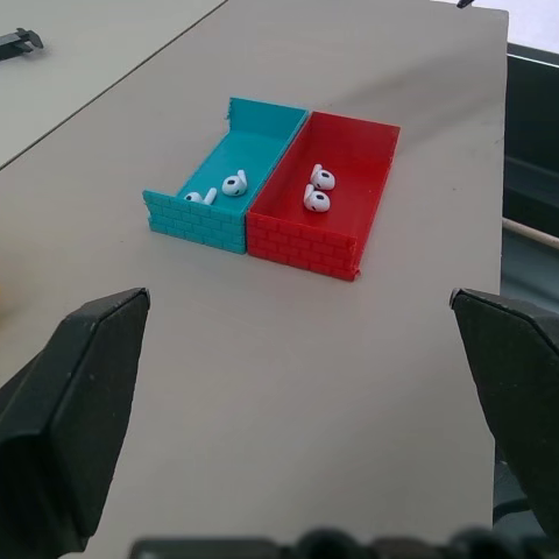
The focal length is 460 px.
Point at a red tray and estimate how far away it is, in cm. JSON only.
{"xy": [292, 235], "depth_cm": 27.2}
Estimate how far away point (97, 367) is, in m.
0.073
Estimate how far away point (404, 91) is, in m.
0.452
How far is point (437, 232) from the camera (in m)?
0.311
